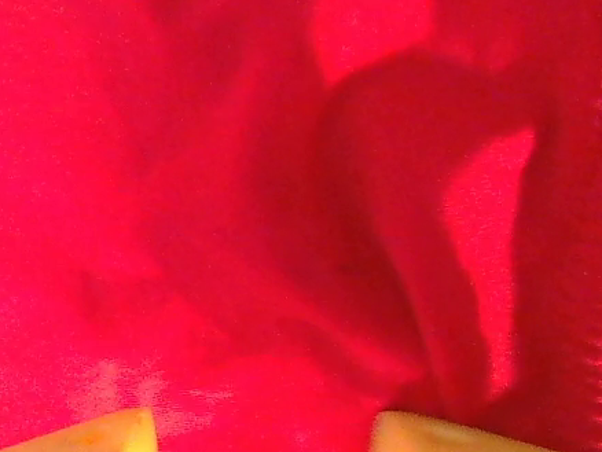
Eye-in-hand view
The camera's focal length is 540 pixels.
Prompt: Let me know the depth of the surface at (489,30). Measure in cm.
Response: around 7.5 cm

Prompt: Need depth of the surface at (282,234) from the camera. Measure in cm.
Response: around 8.7 cm

Prompt: Guess how far the surface at (454,138) is from the lens. Measure in cm.
Response: around 7.6 cm

Prompt: Camera-to-surface at (243,158) range, in cm?
Response: around 8.6 cm

